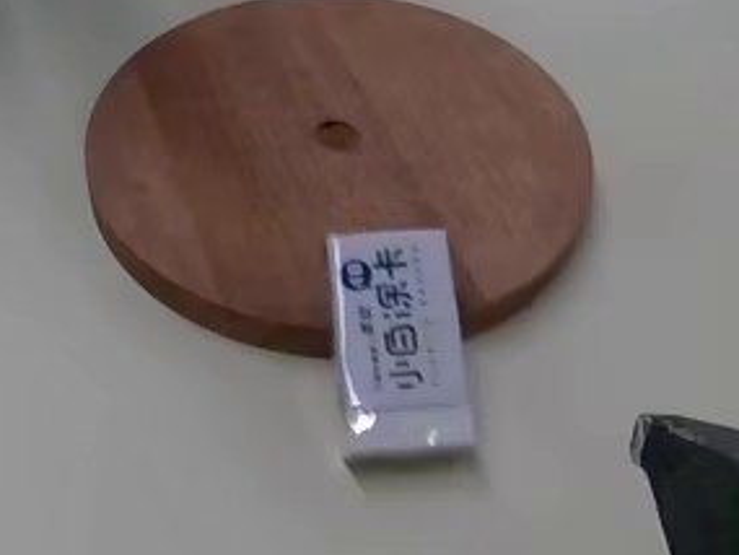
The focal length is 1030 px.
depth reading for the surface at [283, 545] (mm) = 218
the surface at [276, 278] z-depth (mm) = 257
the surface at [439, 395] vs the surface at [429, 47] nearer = surface at [439, 395]
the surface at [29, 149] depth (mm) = 293
